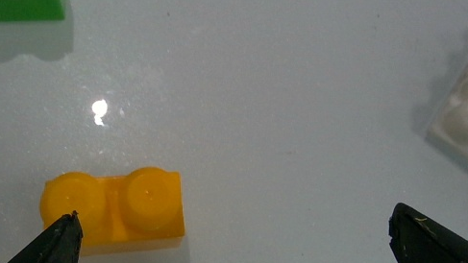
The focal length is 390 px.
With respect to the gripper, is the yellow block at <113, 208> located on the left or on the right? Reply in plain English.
Aligning the TCP with the yellow block at <113, 208> requires a shift to the left.

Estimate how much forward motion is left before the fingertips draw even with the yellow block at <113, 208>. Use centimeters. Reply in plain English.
The approach-axis offset between the TCP and the yellow block at <113, 208> is 5.0cm.

